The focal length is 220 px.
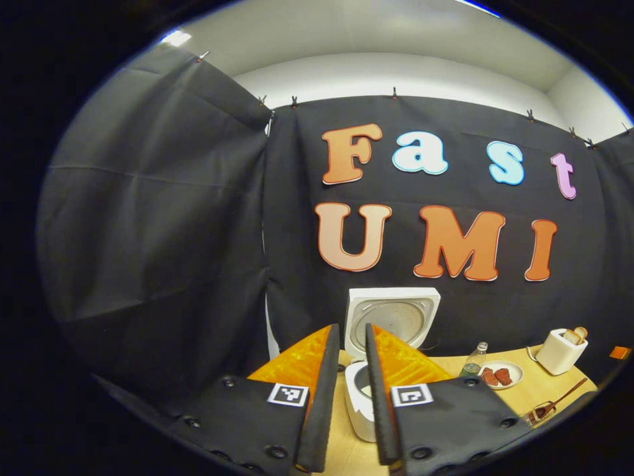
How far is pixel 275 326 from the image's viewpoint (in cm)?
103.2

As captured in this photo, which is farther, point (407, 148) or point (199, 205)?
point (407, 148)

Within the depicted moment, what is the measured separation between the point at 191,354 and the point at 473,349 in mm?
1131

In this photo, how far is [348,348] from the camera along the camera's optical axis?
47.6 centimetres

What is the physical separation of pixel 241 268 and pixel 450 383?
0.917 meters

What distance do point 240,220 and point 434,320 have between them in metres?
0.943

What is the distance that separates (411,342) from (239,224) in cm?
81.2

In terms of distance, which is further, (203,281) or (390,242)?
(390,242)

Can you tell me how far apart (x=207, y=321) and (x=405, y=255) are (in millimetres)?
814

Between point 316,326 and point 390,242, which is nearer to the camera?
point 390,242

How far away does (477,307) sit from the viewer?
0.616m

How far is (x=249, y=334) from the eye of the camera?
2.934 ft

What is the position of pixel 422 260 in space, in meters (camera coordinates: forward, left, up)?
(0.720, -0.394, -0.096)

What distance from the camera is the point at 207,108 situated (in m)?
0.584

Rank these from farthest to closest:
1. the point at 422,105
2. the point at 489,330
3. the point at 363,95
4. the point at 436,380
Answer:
the point at 363,95
the point at 422,105
the point at 489,330
the point at 436,380

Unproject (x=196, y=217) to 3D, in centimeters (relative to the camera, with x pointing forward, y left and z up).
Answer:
(64.2, 41.9, 7.9)

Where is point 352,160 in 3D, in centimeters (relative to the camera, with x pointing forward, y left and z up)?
(84.8, -14.3, 38.2)

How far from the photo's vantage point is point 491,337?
0.572 m

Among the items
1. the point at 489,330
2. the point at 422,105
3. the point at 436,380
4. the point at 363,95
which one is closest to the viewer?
the point at 436,380

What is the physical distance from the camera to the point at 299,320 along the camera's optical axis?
40.44 inches

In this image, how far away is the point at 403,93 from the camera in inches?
30.03

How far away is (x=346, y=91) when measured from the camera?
87.4cm

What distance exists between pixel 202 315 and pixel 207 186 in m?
0.520
